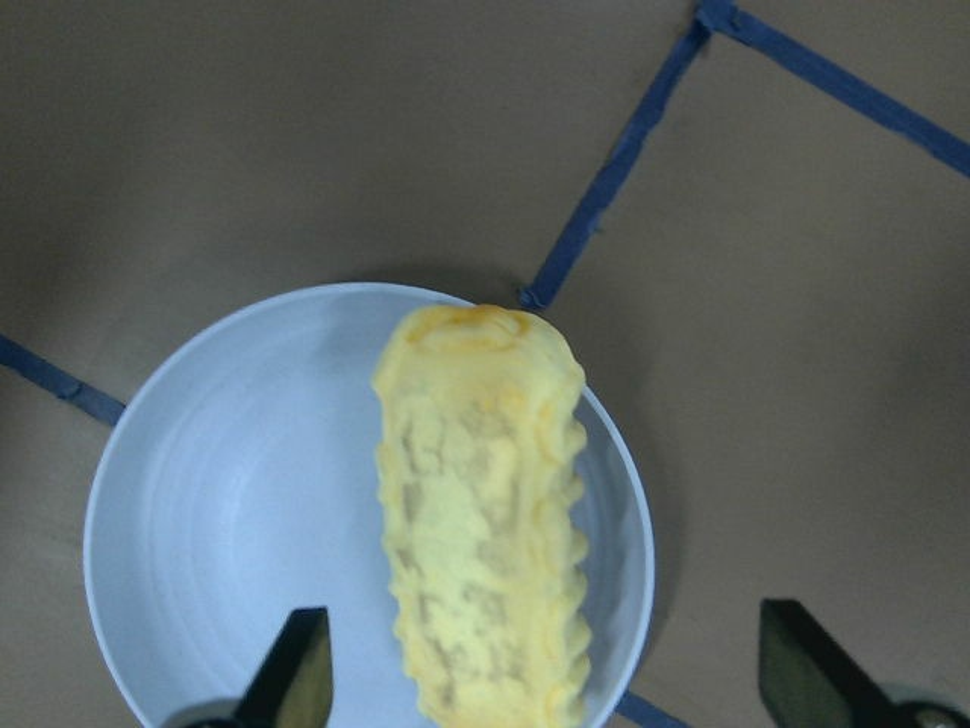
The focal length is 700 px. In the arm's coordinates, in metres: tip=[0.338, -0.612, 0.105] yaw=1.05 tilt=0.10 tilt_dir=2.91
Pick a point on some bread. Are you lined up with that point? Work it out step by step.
Bread: at (479, 385)
Where the gripper would land: (533, 556)
Offset right in the picture: about -0.014 m
Offset up in the picture: about 0.051 m
Picture right, in the arm's axes = (cos(yaw), sin(yaw)) = (cos(1.05), sin(1.05)) = (0.498, 0.867)
Picture up, in the arm's axes = (-sin(yaw), cos(yaw)) = (-0.867, 0.498)
Move = offset right * picture right + offset up * picture up = -0.014 * (0.498, 0.867) + 0.051 * (-0.867, 0.498) = (-0.051, 0.013) m
Goal = tip + move = (0.338, -0.612) + (-0.051, 0.013) = (0.287, -0.599) m
Length of the move = sqrt((-0.051)^2 + 0.013^2) = 0.053 m
Lined up (within 0.02 m)? 0.053 >= 0.02, so no
